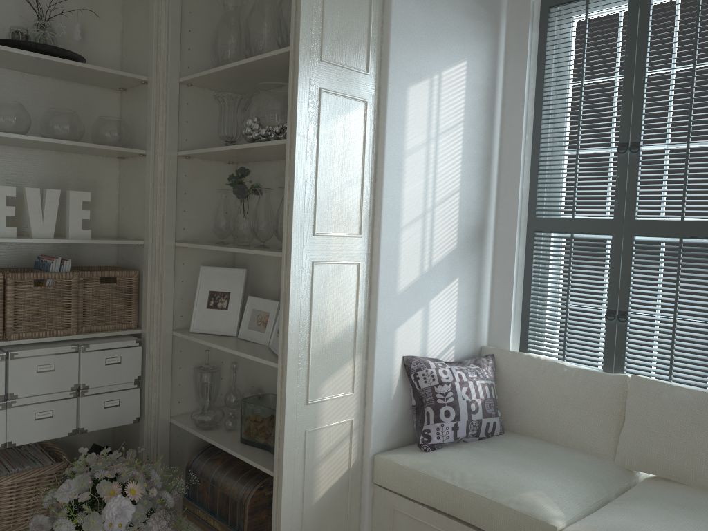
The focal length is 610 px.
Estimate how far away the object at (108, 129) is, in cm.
278.4
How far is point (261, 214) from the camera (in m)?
2.551
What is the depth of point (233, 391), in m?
2.831
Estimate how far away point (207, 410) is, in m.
2.662
